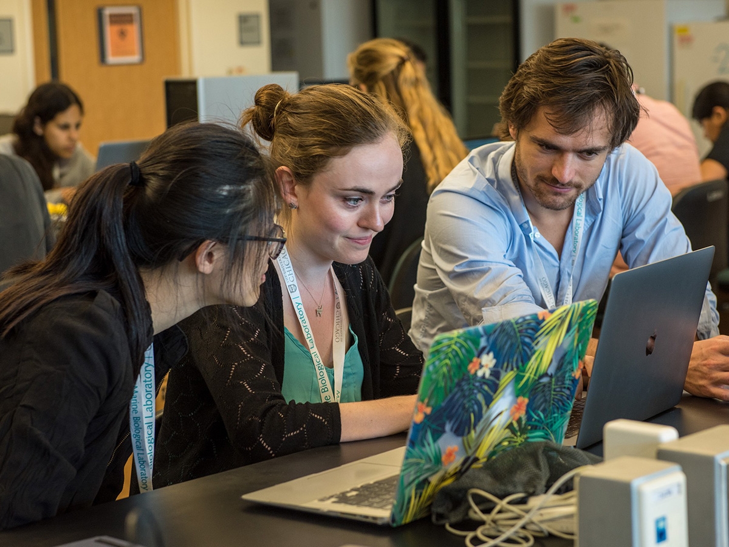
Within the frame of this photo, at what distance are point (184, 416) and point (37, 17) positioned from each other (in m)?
5.10

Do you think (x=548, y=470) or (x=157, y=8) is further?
(x=157, y=8)

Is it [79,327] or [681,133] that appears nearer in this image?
[79,327]

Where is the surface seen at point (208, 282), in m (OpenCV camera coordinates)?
(-0.22, 0.01, 1.28)

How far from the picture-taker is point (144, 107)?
20.5 feet

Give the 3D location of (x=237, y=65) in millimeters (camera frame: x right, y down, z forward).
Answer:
(-856, -1403, 6277)

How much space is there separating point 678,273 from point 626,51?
17.4ft

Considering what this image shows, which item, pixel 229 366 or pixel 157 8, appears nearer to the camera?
pixel 229 366

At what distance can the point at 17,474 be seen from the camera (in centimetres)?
104

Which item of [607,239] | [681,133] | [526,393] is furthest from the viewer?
[681,133]

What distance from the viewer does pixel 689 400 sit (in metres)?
1.54

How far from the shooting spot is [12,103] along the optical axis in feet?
18.9

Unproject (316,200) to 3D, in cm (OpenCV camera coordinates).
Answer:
(-8, -12, 156)

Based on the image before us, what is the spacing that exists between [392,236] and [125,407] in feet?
6.35

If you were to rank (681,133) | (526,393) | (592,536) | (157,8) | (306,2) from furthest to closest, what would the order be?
(306,2)
(157,8)
(681,133)
(526,393)
(592,536)

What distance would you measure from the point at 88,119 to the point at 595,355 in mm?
5496

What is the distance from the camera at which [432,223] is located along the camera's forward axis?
1.88 m

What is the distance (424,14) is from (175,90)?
4.23 meters

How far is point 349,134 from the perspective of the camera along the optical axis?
5.08 feet

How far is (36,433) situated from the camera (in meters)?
1.04

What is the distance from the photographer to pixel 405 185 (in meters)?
3.07

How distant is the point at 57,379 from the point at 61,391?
1 centimetres

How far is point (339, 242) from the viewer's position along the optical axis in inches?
60.9
